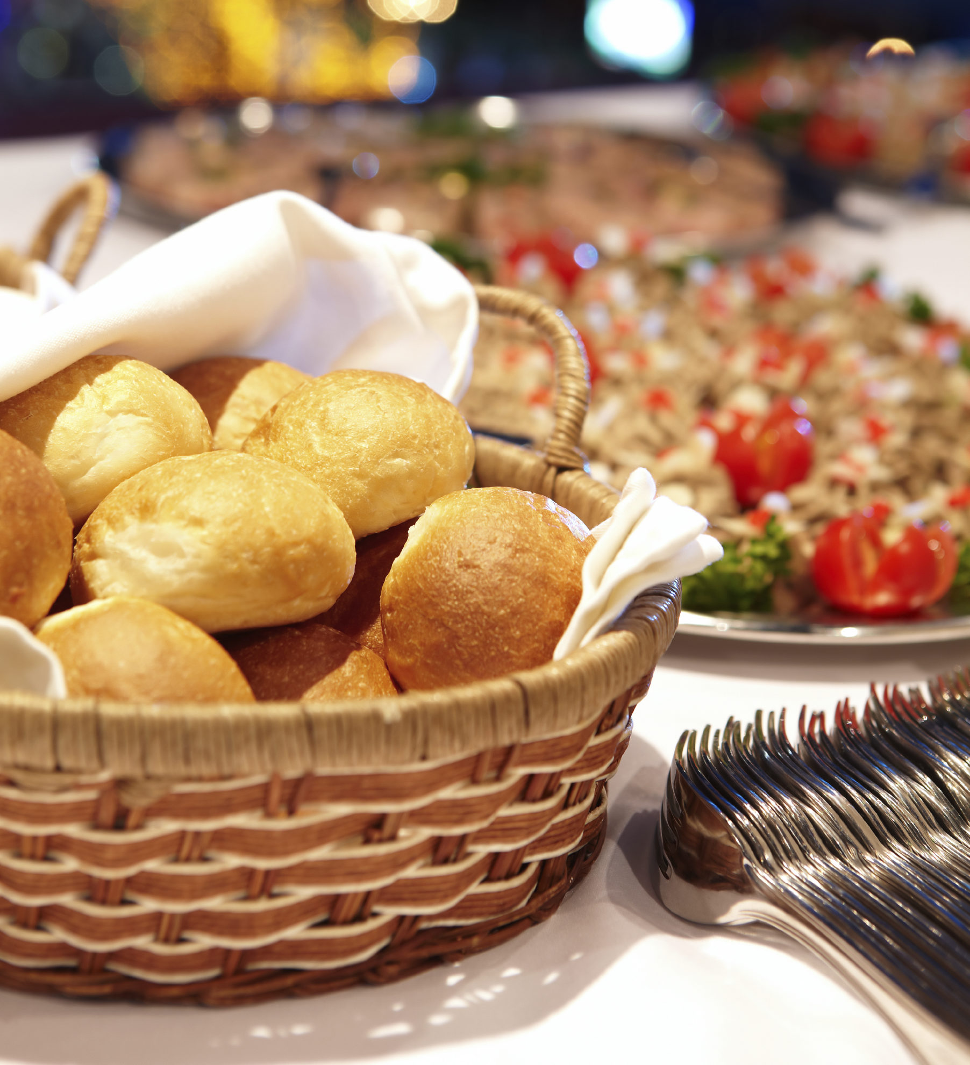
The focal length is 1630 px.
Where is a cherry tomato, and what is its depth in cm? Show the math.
Location: (882, 565)
Edges: (811, 563), (955, 569)
Size in pixels = sqrt((955 - 811)^2 + (569 - 563)^2) = 144 px
True size: about 5.0 cm
Distance from the camera = focal length * true size / size in pixels = 1630 * 5.0 / 144 = 56.6 cm
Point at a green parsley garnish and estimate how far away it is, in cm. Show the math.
Location: (741, 575)
Edges: (685, 609), (787, 543)
Size in pixels = sqrt((787 - 685)^2 + (609 - 543)^2) = 121 px
True size: about 4.2 cm
Distance from the camera = focal length * true size / size in pixels = 1630 * 4.2 / 121 = 56.6 cm
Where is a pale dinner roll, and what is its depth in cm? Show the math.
Location: (217, 543)
Edges: (79, 537), (351, 548)
Size in pixels = sqrt((351 - 79)^2 + (548 - 537)^2) = 272 px
True size: about 7.1 cm
Distance from the camera = focal length * true size / size in pixels = 1630 * 7.1 / 272 = 42.5 cm
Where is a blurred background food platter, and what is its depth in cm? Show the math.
Location: (454, 177)
Edges: (102, 150), (778, 198)
Size in pixels = sqrt((778 - 102)^2 + (198 - 150)^2) = 678 px
True size: about 47.7 cm
Distance from the camera = focal length * true size / size in pixels = 1630 * 47.7 / 678 = 114.7 cm
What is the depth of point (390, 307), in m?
0.556
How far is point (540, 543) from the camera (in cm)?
44.5
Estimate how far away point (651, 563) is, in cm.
42.8
